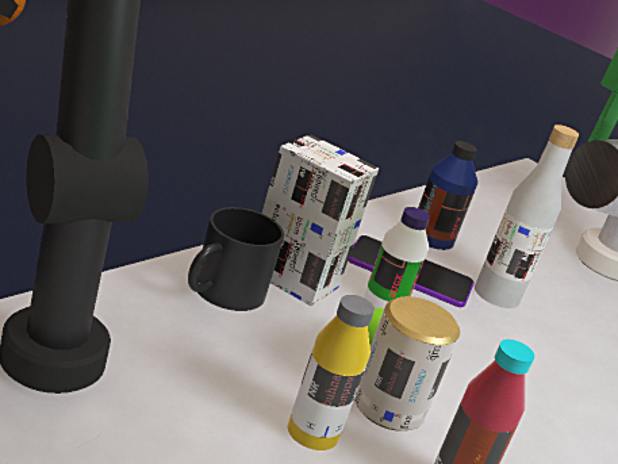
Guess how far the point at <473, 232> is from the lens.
That's 136.4 cm.

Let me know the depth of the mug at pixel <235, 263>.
Roughly 99.3 cm.

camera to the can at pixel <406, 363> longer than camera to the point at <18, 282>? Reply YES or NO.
NO

